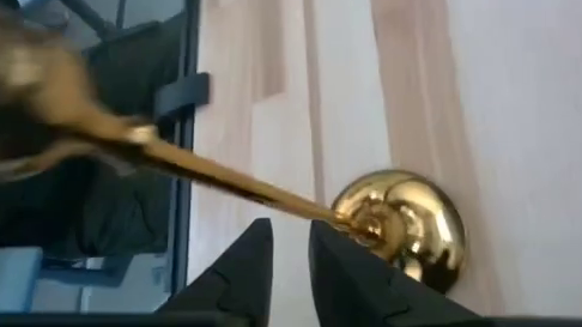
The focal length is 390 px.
Seen from the camera, the spot at pixel x=189, y=186 lies at a depth of 11 inches.
From the viewpoint of this photo, the spot at pixel x=527, y=43 is 7 inches away.
Looking at the spot at pixel x=484, y=34 and the spot at pixel x=150, y=144, the one further back is the spot at pixel x=484, y=34.
